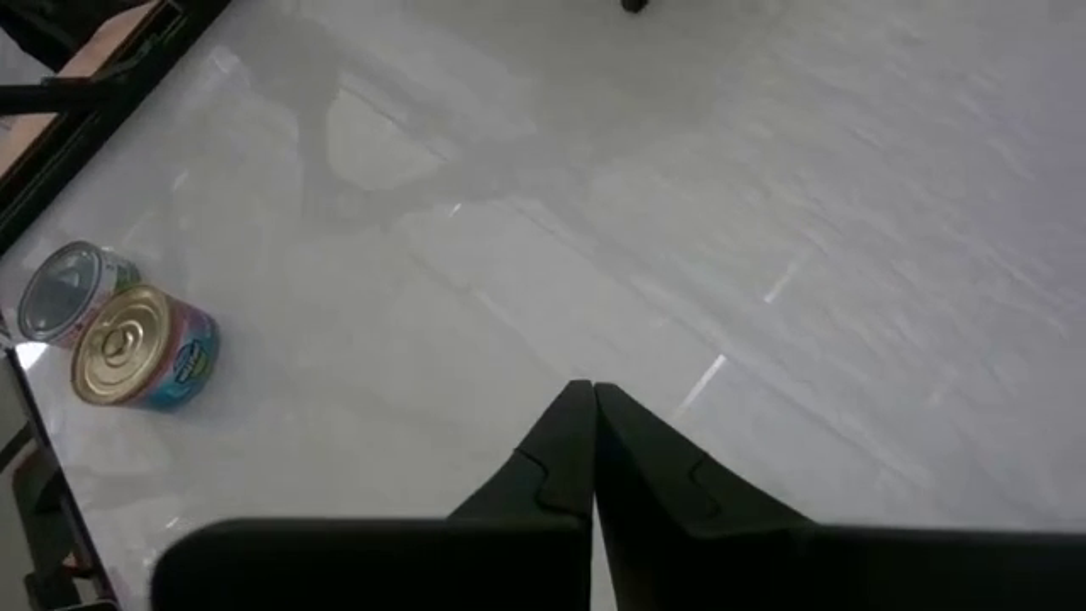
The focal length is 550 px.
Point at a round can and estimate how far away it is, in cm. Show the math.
Pixel: (85, 272)
Opposite edges: (24, 336), (110, 252)
Apparent span = sqrt((110 - 24)^2 + (336 - 252)^2) = 120 px
Actual span ≈ 9.0 cm
Depth = focal length * actual span / apparent span = 550 * 9.0 / 120 = 41.2 cm
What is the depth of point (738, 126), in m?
0.32
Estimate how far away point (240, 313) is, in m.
0.41
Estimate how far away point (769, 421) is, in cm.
26.2
